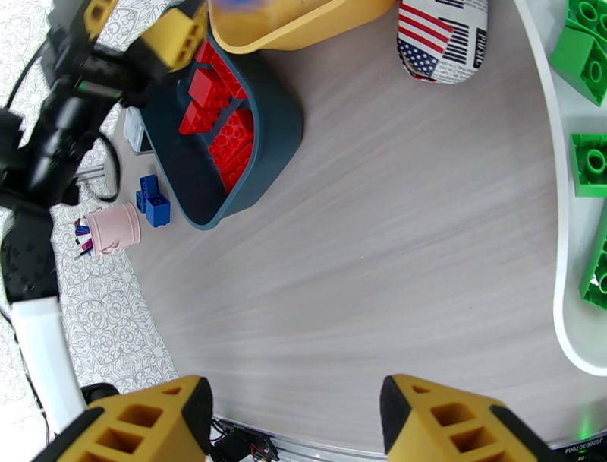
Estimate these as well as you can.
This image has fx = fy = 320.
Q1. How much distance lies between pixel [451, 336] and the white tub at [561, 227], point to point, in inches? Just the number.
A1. 5.7

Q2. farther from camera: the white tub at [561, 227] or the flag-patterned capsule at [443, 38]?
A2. flag-patterned capsule

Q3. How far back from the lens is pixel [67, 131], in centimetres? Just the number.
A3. 16.7

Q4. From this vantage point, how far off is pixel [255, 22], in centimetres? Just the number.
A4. 24.0

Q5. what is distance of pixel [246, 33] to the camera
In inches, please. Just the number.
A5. 9.2

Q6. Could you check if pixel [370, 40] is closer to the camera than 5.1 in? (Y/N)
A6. N

